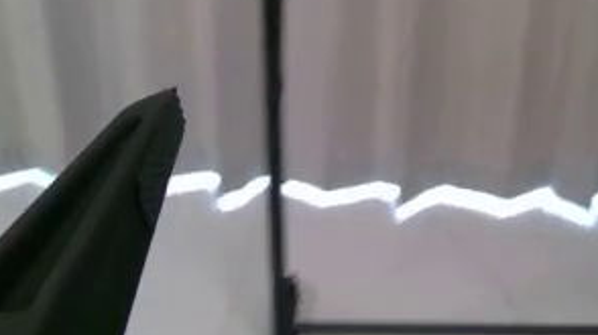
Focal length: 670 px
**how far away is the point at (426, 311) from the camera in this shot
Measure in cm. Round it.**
approximately 123 centimetres

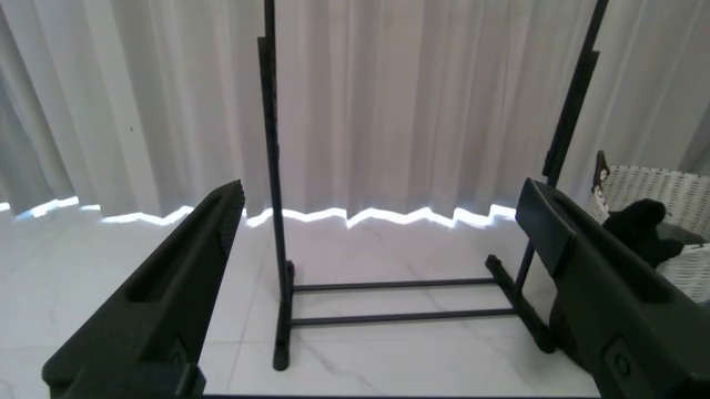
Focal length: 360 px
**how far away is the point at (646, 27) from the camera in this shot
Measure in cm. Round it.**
approximately 132 centimetres

